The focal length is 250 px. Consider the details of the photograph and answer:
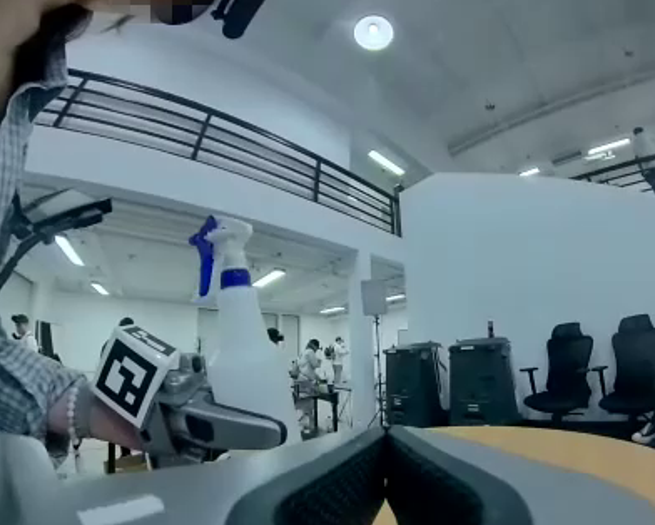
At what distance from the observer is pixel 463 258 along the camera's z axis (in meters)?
2.68

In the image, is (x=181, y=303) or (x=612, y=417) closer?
(x=612, y=417)

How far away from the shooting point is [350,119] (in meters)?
3.90

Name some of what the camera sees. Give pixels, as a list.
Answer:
- bottle (239,338)

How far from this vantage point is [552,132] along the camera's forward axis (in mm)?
3833

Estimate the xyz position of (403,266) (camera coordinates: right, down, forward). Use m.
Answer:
(1.081, 0.043, 3.530)

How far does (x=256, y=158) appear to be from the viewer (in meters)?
2.85

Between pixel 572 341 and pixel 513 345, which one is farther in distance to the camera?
pixel 513 345

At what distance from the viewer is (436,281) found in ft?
9.58

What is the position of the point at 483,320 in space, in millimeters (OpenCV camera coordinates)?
(1665, 590, 2312)

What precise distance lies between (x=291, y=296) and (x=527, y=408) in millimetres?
4547

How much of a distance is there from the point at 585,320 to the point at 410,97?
461.7 cm

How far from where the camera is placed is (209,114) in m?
2.46

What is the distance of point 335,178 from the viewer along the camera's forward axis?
3309 mm

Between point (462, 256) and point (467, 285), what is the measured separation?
0.36 metres

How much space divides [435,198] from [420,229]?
18.98 inches

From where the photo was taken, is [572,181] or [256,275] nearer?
[572,181]

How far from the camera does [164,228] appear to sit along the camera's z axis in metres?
2.93
